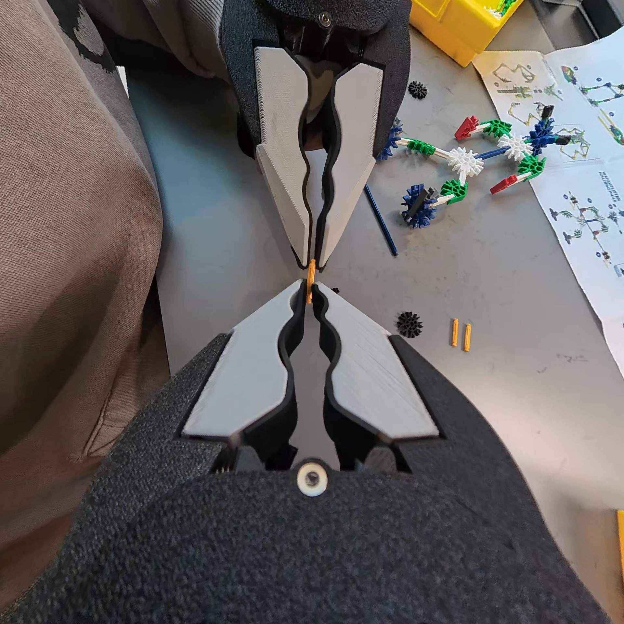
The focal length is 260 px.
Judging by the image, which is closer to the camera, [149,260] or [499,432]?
[149,260]

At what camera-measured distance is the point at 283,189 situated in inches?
5.29

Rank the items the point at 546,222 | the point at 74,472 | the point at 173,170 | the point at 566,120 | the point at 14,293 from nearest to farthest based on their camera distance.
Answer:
1. the point at 14,293
2. the point at 74,472
3. the point at 173,170
4. the point at 546,222
5. the point at 566,120

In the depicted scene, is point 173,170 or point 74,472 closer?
point 74,472

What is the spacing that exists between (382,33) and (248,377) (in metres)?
0.17

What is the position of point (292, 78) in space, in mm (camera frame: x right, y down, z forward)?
(-10, -111, 125)

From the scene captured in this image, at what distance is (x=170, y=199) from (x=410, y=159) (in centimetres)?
24.0

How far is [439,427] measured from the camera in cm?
6.6

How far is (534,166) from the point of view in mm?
285

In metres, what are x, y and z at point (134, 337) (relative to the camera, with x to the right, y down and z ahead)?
(-0.128, 0.019, 0.188)

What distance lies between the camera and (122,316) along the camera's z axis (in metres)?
0.17

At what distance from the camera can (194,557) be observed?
0.138ft

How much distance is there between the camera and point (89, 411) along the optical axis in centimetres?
16.4

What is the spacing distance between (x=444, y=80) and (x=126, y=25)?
0.33 meters

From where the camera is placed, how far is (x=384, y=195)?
25.9 centimetres

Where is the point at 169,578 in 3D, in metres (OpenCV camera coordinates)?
(-0.022, 0.041, 0.040)

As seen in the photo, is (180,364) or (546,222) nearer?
(180,364)

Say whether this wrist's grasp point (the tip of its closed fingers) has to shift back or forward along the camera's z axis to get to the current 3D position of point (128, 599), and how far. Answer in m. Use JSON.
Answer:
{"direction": "back", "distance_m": 0.114}

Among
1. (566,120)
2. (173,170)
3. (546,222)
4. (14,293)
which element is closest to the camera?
(14,293)

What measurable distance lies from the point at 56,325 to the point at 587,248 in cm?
48.7

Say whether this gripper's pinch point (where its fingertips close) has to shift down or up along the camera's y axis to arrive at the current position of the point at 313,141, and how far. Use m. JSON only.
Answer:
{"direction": "up", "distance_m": 0.104}

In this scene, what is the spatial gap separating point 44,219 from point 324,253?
0.430ft

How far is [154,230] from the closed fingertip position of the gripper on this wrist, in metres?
0.12

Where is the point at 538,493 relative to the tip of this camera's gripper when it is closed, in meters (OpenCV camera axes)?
(0.188, 0.165, 0.065)

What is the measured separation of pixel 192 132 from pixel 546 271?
1.234 ft

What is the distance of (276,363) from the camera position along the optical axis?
8.4cm

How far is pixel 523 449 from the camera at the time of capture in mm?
224
